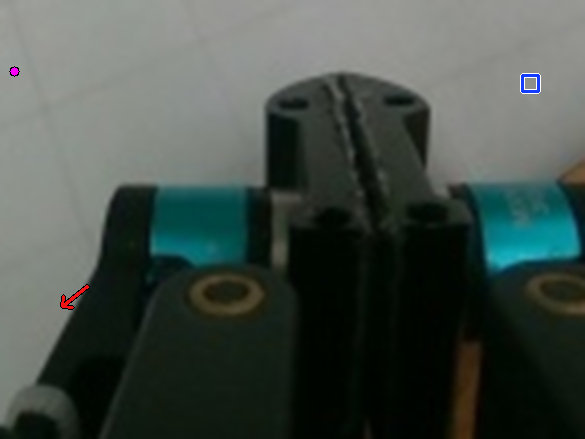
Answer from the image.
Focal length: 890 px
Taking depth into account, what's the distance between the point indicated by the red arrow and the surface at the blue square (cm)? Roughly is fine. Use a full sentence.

From the point indicated by the red arrow to the surface at the blue square it is 7 centimetres.

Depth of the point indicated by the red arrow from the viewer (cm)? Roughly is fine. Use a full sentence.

The point indicated by the red arrow appears at a camera distance of 11 centimetres.

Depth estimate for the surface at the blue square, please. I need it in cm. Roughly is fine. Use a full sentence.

The distance between the camera and the surface at the blue square comes out to 12 centimetres.

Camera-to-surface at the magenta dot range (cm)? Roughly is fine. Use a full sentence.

The depth at the surface at the magenta dot is 12 centimetres.

